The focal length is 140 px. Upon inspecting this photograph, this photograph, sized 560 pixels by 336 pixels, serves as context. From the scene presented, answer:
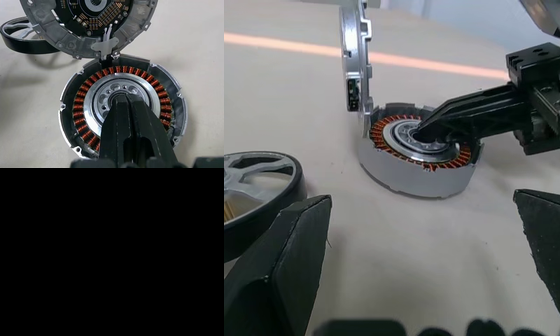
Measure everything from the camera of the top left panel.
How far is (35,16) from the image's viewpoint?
0.283 feet

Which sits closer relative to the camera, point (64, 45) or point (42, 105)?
point (64, 45)

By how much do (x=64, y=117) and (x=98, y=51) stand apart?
2.33 inches

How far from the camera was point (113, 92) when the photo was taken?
0.111 metres

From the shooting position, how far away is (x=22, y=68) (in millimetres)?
168

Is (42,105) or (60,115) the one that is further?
(42,105)

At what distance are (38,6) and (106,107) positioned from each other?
8.0 centimetres

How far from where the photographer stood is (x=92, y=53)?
0.116m

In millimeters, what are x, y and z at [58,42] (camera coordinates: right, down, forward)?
(-37, -31, 101)

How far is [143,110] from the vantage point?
76 millimetres

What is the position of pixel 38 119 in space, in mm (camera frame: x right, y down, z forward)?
(-68, 33, 132)

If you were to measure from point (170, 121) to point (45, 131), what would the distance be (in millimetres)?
107

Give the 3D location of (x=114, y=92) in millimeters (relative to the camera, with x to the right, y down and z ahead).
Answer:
(4, 7, 112)

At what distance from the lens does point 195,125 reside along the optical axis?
119 mm

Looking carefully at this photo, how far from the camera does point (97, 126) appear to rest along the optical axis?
0.329ft

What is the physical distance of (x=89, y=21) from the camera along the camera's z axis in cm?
10.1

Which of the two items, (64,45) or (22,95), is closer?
(64,45)

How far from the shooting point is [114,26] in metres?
0.108

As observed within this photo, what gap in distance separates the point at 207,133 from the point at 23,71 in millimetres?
201

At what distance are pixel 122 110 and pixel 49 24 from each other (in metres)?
0.073
